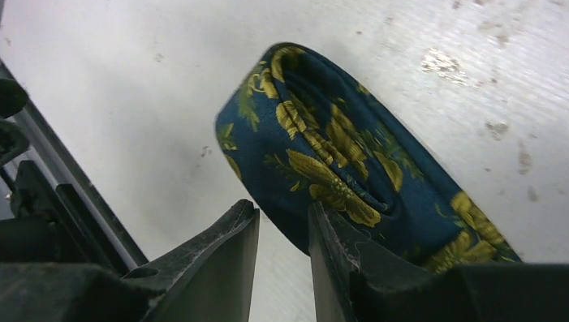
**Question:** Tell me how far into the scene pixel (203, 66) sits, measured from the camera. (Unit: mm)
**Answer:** Its depth is about 236 mm.

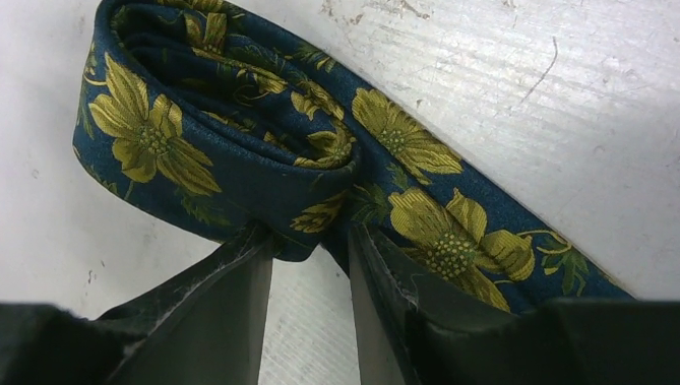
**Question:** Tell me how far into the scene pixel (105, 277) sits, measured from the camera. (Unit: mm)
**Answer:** Its depth is about 244 mm.

